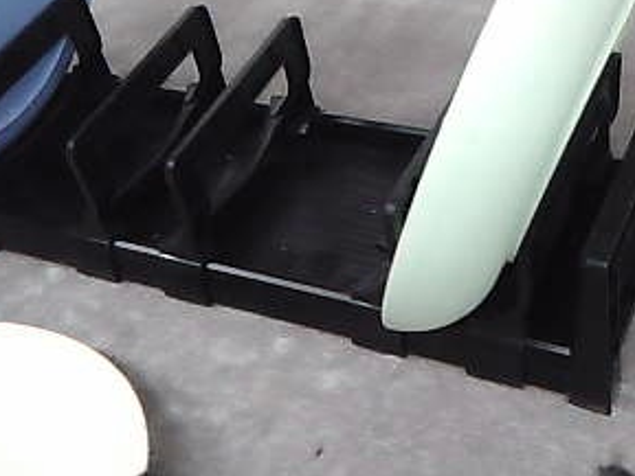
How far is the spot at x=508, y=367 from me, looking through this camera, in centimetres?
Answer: about 36 cm
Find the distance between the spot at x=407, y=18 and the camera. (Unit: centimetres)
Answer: about 55 cm
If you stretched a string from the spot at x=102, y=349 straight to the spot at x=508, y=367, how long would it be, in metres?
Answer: about 0.17 m
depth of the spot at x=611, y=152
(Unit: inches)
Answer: about 17 in
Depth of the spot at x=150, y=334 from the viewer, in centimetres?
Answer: about 43 cm
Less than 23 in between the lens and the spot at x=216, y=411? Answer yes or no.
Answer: yes
